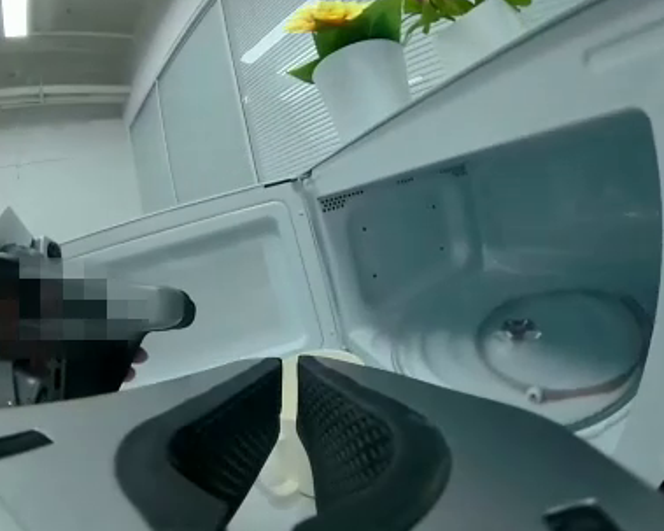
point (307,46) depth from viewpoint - 837 millimetres.
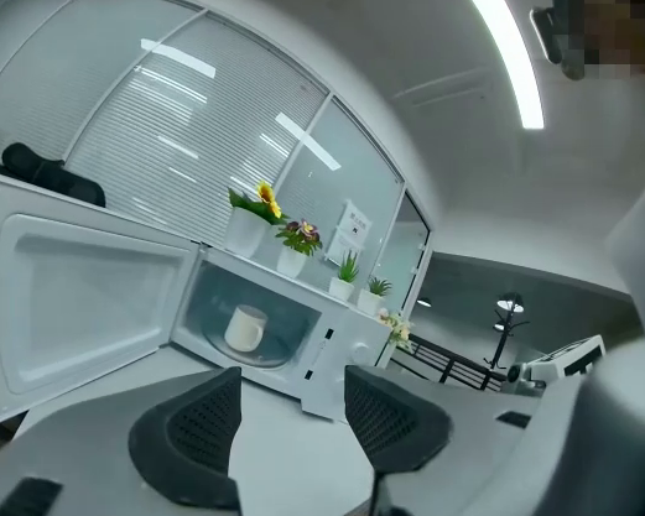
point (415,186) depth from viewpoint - 2010 millimetres.
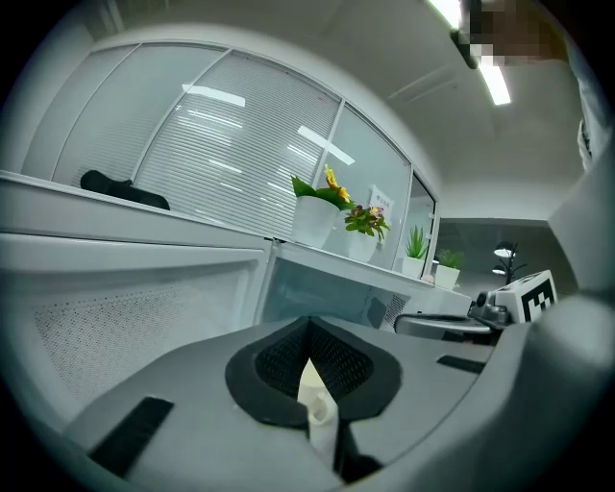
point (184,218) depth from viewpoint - 87 millimetres.
